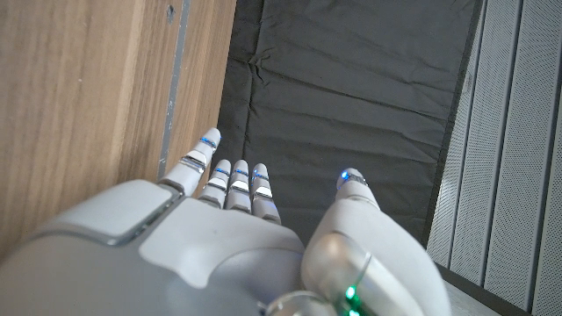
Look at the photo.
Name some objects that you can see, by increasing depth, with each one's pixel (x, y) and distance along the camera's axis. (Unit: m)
- brown wooden panel: [209, 30], 0.327 m
- black fabric sheet: [314, 90], 0.647 m
- gray perforated metal panel: [493, 83], 1.247 m
- gray perforated metal panel: [439, 246], 1.438 m

